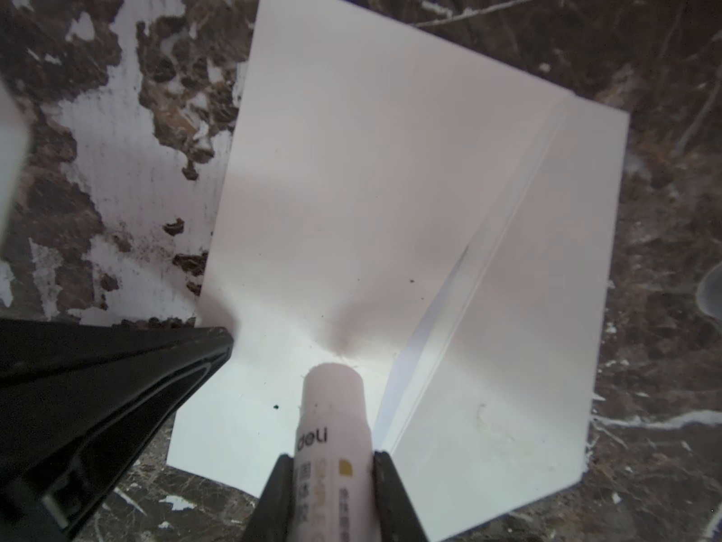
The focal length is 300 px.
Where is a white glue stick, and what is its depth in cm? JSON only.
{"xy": [333, 458], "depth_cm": 8.3}
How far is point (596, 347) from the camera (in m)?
0.140
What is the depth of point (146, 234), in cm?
13.1
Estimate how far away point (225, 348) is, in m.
0.133
